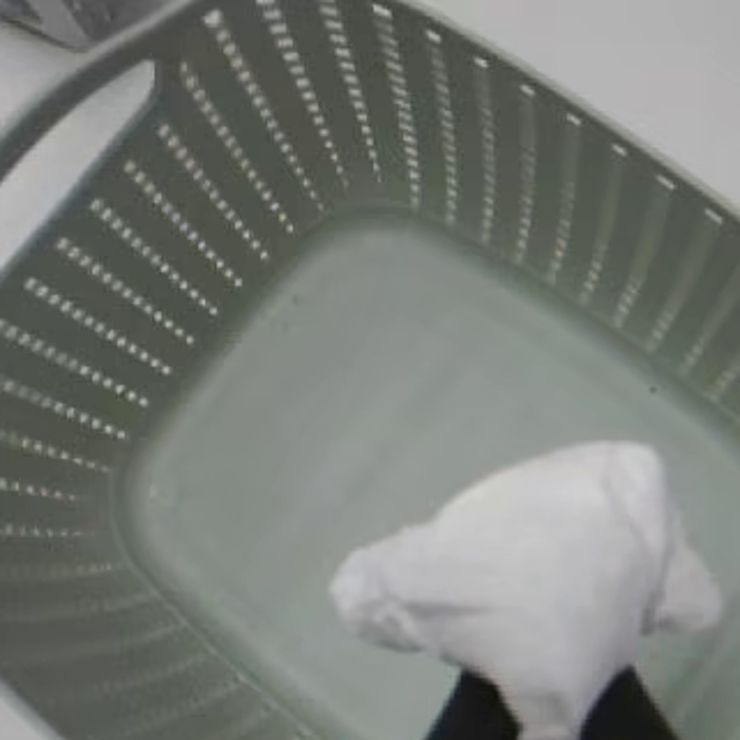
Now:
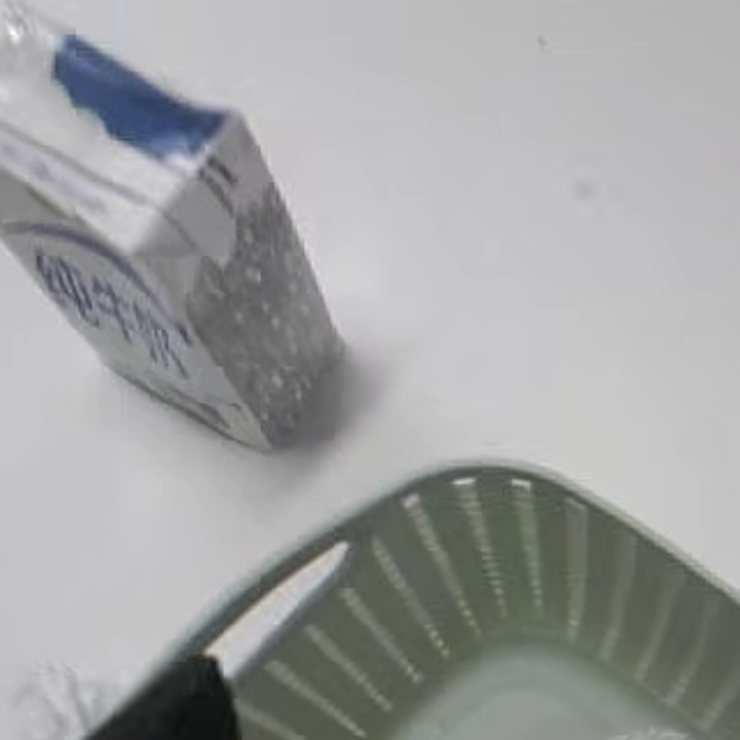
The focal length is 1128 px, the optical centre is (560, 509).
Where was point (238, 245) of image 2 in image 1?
out of view
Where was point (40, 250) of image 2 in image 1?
out of view
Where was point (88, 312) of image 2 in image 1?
out of view
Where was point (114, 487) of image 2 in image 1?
out of view
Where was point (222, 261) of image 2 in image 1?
out of view
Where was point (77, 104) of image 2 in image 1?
out of view
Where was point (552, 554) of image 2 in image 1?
[372, 90]
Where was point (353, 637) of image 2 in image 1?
[182, 185]
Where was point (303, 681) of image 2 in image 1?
[135, 229]
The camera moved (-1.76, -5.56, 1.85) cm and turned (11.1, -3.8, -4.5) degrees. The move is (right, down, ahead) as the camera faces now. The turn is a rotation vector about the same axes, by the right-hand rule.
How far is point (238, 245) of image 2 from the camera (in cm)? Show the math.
Same point in image 1: out of view, so can't triangulate
Estimated depth ~ 26.6 cm
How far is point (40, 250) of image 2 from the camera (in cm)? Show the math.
Same point in image 1: out of view, so can't triangulate
Estimated depth ~ 27.8 cm
